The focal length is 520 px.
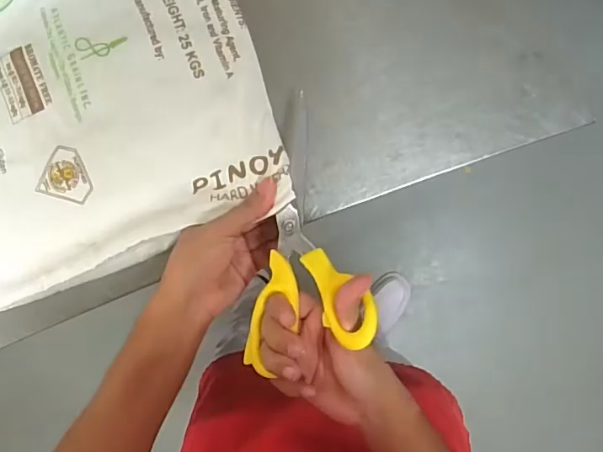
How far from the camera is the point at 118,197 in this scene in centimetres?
49.0

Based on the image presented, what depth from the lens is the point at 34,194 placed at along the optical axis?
49.4 cm

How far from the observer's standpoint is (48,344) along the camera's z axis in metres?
1.257

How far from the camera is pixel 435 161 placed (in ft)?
1.578

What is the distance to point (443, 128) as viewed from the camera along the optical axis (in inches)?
18.83

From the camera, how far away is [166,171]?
1.581ft

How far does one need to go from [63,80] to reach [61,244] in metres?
0.176

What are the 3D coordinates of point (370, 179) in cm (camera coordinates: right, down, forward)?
(6.6, -4.5, 48.6)

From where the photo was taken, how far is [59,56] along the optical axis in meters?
0.481

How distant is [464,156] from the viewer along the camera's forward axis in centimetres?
48.0

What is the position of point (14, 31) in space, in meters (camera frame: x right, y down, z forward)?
(-0.295, -0.233, 0.482)

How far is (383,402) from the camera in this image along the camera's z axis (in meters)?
0.388

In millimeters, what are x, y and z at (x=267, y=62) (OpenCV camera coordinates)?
(-26, -156, 474)
